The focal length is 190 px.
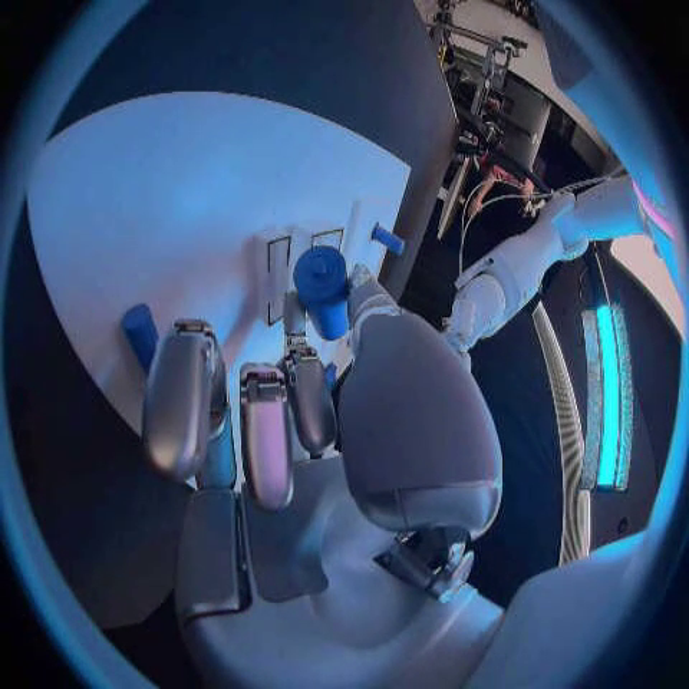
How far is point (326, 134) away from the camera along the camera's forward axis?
10.7 centimetres

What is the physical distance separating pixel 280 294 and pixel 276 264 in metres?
0.023

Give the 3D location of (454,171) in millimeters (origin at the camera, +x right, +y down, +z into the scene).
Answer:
(823, -986, 1012)

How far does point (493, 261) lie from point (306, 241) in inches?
13.68

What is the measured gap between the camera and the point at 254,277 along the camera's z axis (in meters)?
0.122

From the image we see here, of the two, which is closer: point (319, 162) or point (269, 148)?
point (269, 148)

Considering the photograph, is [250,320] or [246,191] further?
[250,320]

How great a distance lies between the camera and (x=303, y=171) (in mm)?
111

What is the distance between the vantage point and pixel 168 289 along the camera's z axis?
0.074m

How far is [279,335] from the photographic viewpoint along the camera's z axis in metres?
0.176

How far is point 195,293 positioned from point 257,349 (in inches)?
2.97

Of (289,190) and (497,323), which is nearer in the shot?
(289,190)

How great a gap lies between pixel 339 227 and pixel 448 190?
145.4cm

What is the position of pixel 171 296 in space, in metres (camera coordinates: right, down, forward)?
(-0.088, -0.020, 0.077)

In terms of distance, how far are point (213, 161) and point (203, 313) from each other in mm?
69

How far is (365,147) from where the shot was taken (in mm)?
145

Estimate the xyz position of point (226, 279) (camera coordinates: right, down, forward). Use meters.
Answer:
(-0.069, -0.032, 0.103)

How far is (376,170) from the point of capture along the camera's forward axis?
7.04 inches

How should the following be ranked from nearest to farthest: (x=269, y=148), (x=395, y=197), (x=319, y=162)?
1. (x=269, y=148)
2. (x=319, y=162)
3. (x=395, y=197)

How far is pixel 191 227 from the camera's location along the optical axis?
7.1cm

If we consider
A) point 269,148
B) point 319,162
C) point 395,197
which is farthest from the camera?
point 395,197

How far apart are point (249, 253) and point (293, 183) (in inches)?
1.91

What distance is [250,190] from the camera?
8.8 cm
